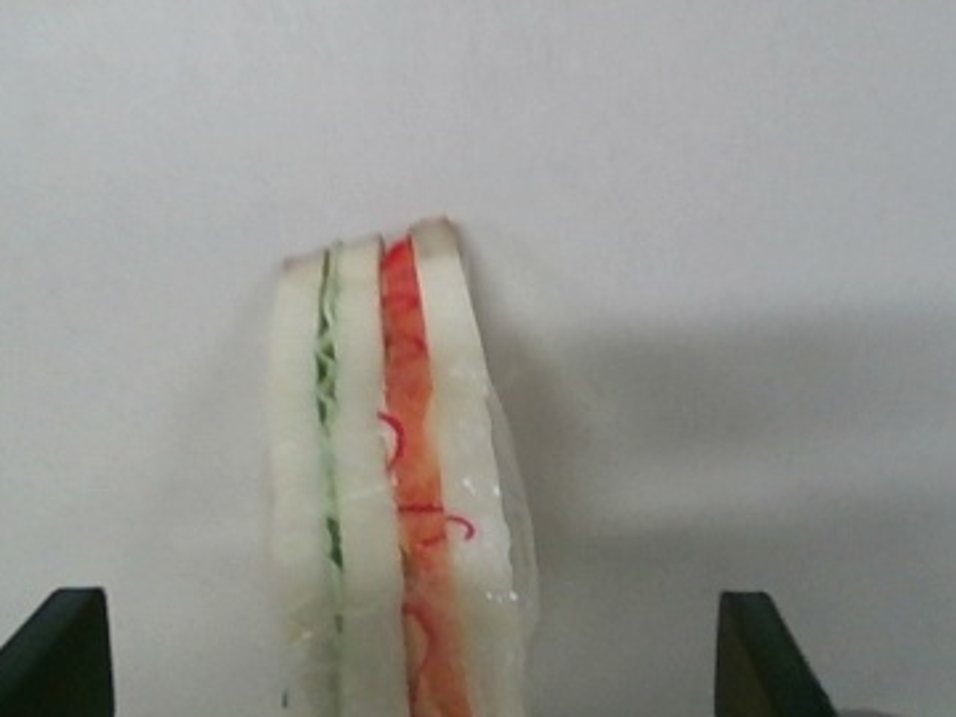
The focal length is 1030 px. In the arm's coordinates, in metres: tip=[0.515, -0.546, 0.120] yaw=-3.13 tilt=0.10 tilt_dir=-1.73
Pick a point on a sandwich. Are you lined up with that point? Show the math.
Sandwich: pixel (389, 543)
Going straight down, the gripper lands at: (435, 508)
Gap right in the image: about -0.010 m
Gap up in the image: about -0.007 m
Image right, in the arm's axes = (cos(yaw), sin(yaw)) = (cos(-3.13), sin(-3.13)) = (-1.000, -0.012)
Image up, in the arm's axes = (-sin(yaw), cos(yaw)) = (0.012, -1.000)
Move = gap right * image right + gap up * image up = -0.010 * (-1.000, -0.012) + (-0.007) * (0.012, -1.000) = (0.010, 0.007) m
Target = tip + move = (0.515, -0.546) + (0.010, 0.007) = (0.525, -0.539) m
Length of the move = sqrt(0.010^2 + 0.007^2) = 0.012 m
Lined up (within 0.02 m)? 0.012 < 0.02, so yes
